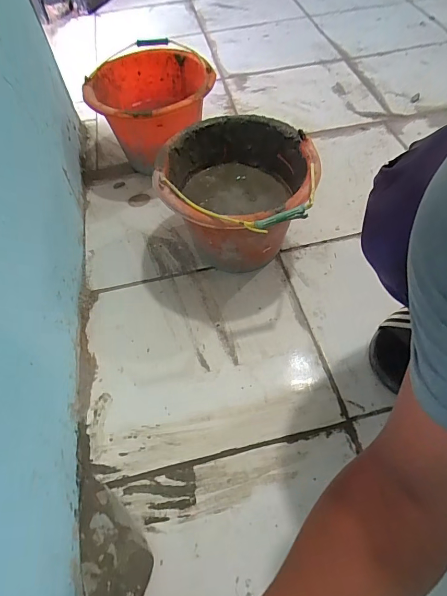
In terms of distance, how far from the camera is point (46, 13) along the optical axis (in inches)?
52.27

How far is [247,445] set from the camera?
1.853ft

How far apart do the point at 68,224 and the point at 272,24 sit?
132.2 centimetres

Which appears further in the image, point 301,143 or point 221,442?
point 301,143

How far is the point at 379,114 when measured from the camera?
1.053 m

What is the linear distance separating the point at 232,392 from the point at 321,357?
0.164 m

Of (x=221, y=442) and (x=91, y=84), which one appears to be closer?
(x=221, y=442)

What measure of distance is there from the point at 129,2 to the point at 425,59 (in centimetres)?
137.3

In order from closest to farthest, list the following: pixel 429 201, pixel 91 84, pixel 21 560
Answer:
pixel 429 201
pixel 21 560
pixel 91 84

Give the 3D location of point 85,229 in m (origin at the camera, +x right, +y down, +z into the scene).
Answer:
(-0.314, -0.155, 0.857)

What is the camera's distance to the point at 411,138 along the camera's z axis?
38.81 inches

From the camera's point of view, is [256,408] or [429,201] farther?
[256,408]

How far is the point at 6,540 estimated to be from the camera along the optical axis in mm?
354

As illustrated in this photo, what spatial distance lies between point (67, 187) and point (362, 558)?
31.68 inches

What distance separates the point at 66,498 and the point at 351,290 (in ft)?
1.863

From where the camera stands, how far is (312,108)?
3.608 ft

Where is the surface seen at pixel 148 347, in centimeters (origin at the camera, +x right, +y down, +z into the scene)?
(-13.3, 8.8, 66.6)

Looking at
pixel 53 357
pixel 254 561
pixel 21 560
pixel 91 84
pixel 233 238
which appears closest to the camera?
pixel 21 560

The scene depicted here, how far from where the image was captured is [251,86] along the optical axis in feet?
3.872

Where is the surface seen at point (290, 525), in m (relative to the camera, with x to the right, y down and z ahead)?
(0.089, 0.306, 0.505)

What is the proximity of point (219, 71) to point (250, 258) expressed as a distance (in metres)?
0.871

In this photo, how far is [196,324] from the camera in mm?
690

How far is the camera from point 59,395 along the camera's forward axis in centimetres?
56.3
